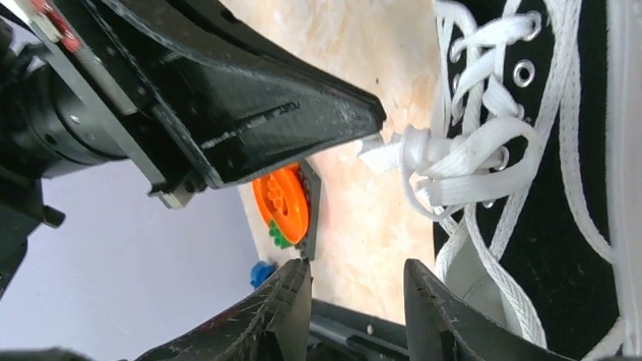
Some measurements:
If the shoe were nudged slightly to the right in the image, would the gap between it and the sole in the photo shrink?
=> yes
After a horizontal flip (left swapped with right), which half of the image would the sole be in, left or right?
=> left
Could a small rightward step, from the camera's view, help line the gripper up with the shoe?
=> yes
